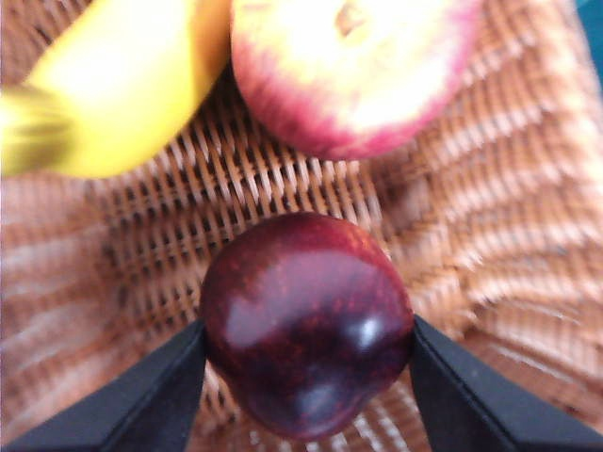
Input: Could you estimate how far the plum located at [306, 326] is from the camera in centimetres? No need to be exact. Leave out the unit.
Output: 10
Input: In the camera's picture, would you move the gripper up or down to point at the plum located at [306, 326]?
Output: up
